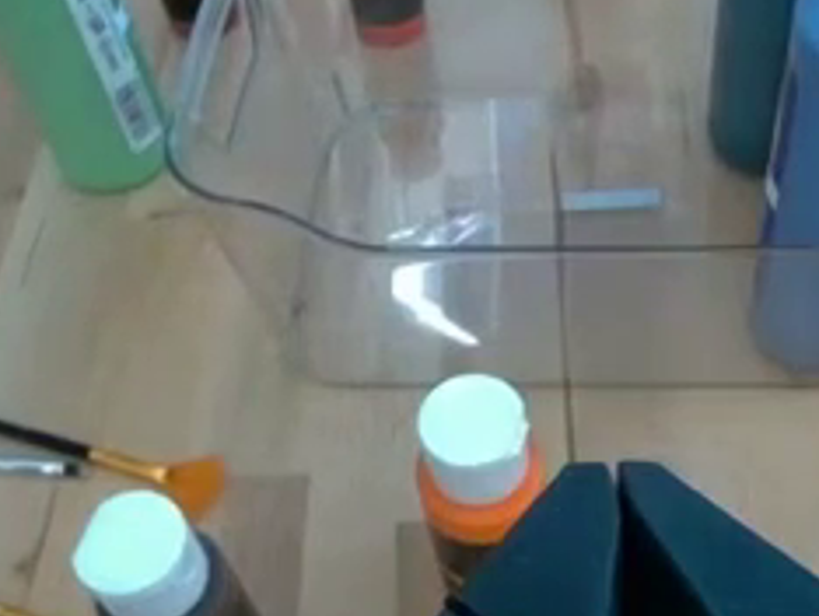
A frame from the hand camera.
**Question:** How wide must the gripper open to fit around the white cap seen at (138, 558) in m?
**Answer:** Roughly 0.031 meters

